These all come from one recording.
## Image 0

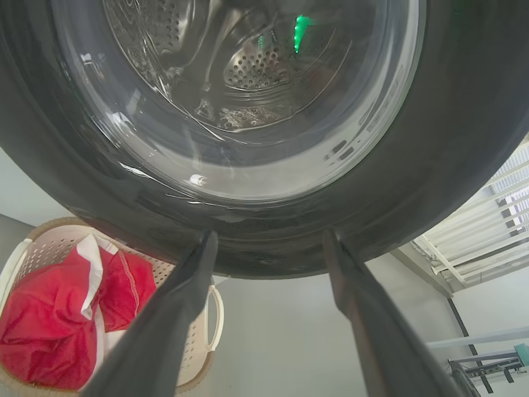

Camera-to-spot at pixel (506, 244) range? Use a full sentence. From where the picture was taken, the spot at pixel (506, 244) is about 6 ft away.
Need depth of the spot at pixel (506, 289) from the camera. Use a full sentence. The depth at the spot at pixel (506, 289) is 6 ft.
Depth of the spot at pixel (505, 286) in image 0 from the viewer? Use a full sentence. By my estimate, the spot at pixel (505, 286) in image 0 is 7 ft from the camera.
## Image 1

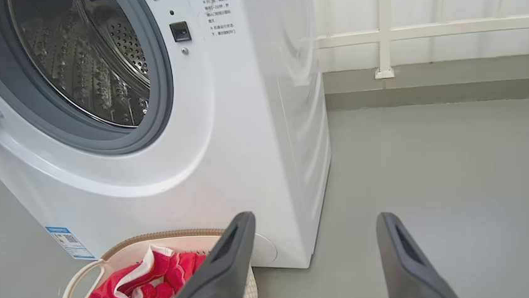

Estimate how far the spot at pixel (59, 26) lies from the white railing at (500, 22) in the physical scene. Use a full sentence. The segment joining the white railing at (500, 22) and the spot at pixel (59, 26) has a length of 5 ft.
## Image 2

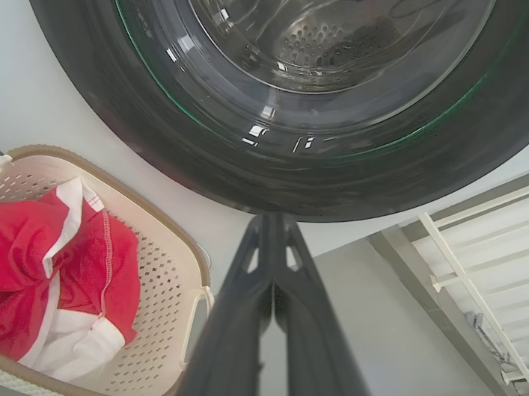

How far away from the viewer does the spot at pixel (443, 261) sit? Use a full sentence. The camera is separated from the spot at pixel (443, 261) by 6 ft.
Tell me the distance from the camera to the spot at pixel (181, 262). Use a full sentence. The distance between the lens and the spot at pixel (181, 262) is 2 ft.
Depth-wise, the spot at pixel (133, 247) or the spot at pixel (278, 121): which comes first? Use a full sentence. For the spot at pixel (133, 247) versus the spot at pixel (278, 121), closer to the camera is the spot at pixel (278, 121).
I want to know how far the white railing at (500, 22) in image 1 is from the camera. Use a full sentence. The distance between the lens and the white railing at (500, 22) in image 1 is 4 ft.
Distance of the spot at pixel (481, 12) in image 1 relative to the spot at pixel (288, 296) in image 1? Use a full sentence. The distance separating the spot at pixel (288, 296) in image 1 and the spot at pixel (481, 12) in image 1 is roughly 4 ft.
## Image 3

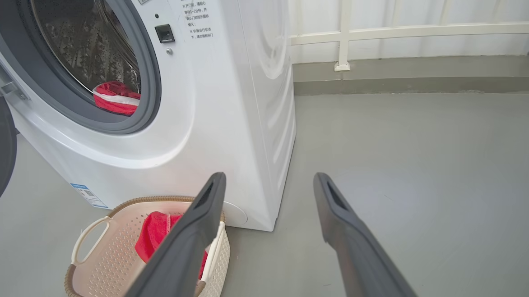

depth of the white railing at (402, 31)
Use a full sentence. In this image, the depth of the white railing at (402, 31) is roughly 4 ft.
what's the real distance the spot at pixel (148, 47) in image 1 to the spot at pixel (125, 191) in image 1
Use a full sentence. A straight line from the spot at pixel (148, 47) in image 1 to the spot at pixel (125, 191) in image 1 would be 1 ft long.
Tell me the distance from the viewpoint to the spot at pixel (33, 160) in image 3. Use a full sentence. From where the picture was taken, the spot at pixel (33, 160) in image 3 is about 4 ft away.
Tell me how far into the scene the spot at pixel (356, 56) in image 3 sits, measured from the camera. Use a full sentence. By my estimate, the spot at pixel (356, 56) in image 3 is 4 ft from the camera.
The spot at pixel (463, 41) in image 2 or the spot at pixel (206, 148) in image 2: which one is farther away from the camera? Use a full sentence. As for the spot at pixel (463, 41) in image 2 and the spot at pixel (206, 148) in image 2, the farther away is the spot at pixel (206, 148) in image 2.
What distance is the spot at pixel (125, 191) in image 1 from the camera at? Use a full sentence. The spot at pixel (125, 191) in image 1 has a depth from the camera of 2 ft.
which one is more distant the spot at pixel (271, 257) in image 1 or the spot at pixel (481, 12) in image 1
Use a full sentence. In terms of distance to the camera, between the spot at pixel (271, 257) in image 1 and the spot at pixel (481, 12) in image 1 the larger belongs to the spot at pixel (481, 12) in image 1.
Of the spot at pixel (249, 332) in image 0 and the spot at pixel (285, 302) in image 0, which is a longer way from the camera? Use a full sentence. Measured from the camera, the farther of the spot at pixel (249, 332) in image 0 and the spot at pixel (285, 302) in image 0 is the spot at pixel (285, 302) in image 0.
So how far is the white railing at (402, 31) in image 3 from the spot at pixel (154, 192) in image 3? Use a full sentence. The actual distance between the white railing at (402, 31) in image 3 and the spot at pixel (154, 192) in image 3 is close to 4 ft.
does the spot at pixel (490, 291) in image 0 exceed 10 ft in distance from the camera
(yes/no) no
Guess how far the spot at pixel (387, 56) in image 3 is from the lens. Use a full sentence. The camera sees the spot at pixel (387, 56) in image 3 at a depth of 4 ft.
